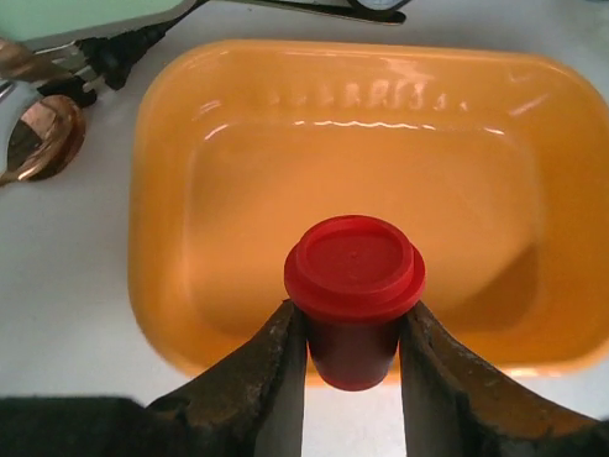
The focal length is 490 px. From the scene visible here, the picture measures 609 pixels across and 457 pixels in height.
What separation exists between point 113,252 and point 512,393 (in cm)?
24.6

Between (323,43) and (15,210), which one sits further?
(15,210)

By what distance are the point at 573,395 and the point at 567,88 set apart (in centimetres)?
17.8

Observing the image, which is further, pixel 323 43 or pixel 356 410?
pixel 356 410

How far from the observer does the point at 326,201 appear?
28.9cm

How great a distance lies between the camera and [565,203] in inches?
11.13

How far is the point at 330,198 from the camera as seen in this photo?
0.29 meters

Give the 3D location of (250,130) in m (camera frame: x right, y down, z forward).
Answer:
(-0.032, -0.058, 0.292)

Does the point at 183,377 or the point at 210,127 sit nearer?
the point at 183,377

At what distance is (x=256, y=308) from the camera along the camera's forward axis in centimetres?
27.2

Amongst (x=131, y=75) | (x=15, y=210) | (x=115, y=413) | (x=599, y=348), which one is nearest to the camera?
(x=115, y=413)

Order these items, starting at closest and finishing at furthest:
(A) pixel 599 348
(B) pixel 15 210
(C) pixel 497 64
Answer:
(A) pixel 599 348 < (C) pixel 497 64 < (B) pixel 15 210

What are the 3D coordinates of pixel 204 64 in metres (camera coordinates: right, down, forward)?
(-0.048, -0.079, 0.237)

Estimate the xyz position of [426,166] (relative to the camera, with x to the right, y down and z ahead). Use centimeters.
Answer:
(7.6, -3.9, 30.0)

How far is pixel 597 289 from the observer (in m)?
0.25

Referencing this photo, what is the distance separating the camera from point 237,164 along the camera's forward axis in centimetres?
28.7

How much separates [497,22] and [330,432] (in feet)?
0.95

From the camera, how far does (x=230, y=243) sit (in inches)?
10.94

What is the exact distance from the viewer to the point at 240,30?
1.018 ft

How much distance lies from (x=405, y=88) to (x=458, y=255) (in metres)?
0.10

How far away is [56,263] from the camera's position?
0.887 feet

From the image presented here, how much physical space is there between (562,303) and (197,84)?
0.24 metres

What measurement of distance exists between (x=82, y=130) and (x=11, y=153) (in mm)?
42
